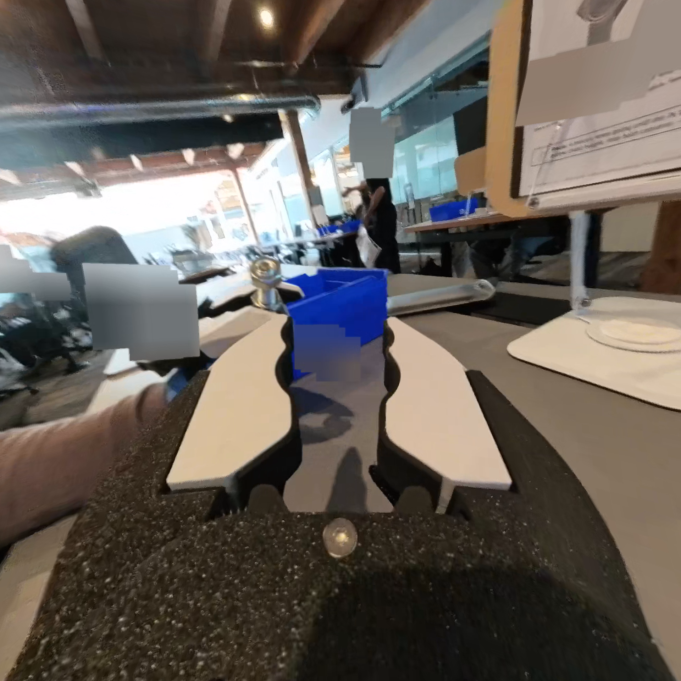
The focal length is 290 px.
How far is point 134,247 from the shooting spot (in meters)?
4.952

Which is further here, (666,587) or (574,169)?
(574,169)

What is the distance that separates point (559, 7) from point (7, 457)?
64.0 centimetres

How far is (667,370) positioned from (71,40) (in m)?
5.328

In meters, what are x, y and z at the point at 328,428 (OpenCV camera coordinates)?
(-0.012, 0.090, 0.292)

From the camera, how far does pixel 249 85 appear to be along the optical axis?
412.2 centimetres

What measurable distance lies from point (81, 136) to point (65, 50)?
86.1 cm

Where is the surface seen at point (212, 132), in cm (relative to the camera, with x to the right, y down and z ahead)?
(-198.7, -323.8, 444.0)

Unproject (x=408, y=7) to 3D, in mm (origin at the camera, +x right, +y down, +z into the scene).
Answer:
(867, -4245, 3647)

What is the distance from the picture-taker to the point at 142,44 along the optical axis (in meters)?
3.422

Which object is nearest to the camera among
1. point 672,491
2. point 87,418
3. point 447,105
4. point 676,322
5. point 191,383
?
point 191,383

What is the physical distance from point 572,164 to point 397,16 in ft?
17.822

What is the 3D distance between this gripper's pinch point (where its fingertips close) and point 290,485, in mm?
167

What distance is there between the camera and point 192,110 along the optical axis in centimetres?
387.1

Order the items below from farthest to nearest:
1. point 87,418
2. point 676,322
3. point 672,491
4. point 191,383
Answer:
point 676,322
point 87,418
point 672,491
point 191,383

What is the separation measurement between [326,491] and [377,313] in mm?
283

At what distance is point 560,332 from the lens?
35.3cm

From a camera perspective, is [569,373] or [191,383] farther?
[569,373]

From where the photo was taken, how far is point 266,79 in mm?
4228

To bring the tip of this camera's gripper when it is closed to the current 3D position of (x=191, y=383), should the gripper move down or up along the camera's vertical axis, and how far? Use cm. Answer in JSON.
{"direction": "down", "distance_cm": 2.3}

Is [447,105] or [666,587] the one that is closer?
[666,587]

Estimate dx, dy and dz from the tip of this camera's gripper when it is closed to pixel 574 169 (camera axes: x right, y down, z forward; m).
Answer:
(0.240, -0.165, 0.149)

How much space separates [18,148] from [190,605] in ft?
18.784

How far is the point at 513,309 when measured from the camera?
451 millimetres

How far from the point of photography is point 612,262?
9.117 ft

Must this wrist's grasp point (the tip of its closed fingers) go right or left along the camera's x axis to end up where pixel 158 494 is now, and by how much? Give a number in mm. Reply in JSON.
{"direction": "left", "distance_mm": 37}

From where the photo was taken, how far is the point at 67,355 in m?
3.272
